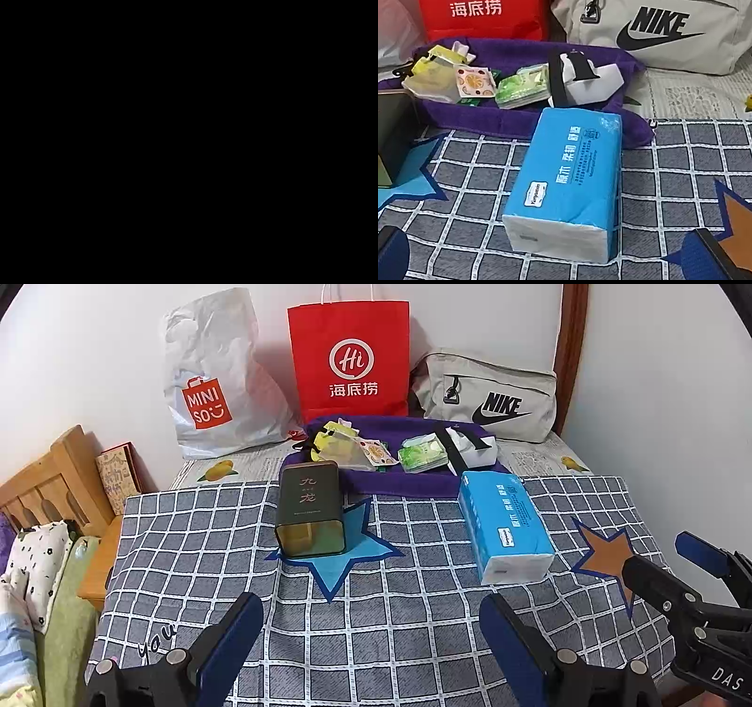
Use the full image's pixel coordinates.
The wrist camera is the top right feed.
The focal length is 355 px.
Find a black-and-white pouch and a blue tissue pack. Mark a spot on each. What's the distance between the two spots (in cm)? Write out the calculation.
Black-and-white pouch: pixel (585, 81), depth ≈ 43.9 cm
Blue tissue pack: pixel (570, 184), depth ≈ 30.1 cm
Gap across the image ≈ 11.2 cm
Depth gap = 43.9 − 30.1 = 13.8 cm
Total distance = √(gap across the image² + depth gap²) = √(11.2² + 13.8²) = 17.8 cm
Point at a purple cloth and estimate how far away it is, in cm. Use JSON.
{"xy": [504, 121], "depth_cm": 43.3}
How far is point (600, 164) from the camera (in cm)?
31.9
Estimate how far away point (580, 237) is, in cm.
28.1
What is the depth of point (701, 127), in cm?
42.1
